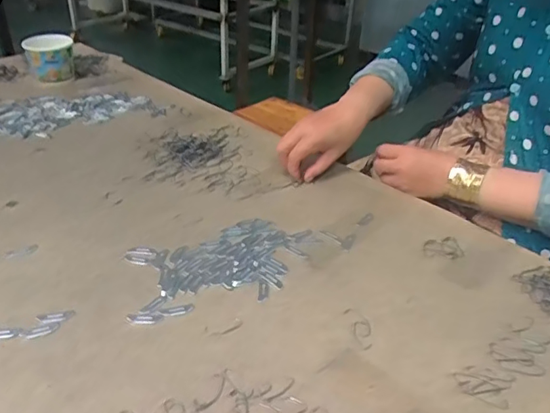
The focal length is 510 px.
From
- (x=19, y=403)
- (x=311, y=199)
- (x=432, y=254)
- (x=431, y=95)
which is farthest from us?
(x=431, y=95)

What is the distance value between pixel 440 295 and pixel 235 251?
0.764 feet

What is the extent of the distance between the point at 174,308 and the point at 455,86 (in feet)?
1.790

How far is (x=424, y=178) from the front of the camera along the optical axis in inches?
27.62

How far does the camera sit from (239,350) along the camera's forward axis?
477 millimetres

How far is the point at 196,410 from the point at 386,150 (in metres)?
0.448

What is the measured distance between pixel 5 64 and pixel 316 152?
0.717m

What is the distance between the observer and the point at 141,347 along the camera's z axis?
47.8 cm

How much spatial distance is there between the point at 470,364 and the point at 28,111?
78.7 centimetres

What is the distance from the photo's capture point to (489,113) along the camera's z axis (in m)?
0.714

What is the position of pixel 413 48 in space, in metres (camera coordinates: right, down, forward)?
(0.219, -0.251, 0.811)

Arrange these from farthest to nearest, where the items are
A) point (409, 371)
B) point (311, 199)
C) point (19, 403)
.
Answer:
1. point (311, 199)
2. point (409, 371)
3. point (19, 403)

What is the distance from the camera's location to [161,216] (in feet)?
2.112

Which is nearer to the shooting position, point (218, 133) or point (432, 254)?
point (432, 254)

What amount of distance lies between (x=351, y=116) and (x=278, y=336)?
0.331m

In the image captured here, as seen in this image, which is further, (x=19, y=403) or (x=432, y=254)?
(x=432, y=254)

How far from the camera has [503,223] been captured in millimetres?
681

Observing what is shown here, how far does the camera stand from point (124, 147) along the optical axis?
79.7 centimetres

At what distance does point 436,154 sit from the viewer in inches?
27.75

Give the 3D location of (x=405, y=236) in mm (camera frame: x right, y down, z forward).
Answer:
(163, 37, 637)

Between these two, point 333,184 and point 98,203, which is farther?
point 333,184

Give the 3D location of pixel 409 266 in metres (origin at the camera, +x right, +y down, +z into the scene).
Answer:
(0.157, 0.070, 0.597)

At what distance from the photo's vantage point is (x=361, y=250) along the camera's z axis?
2.020ft
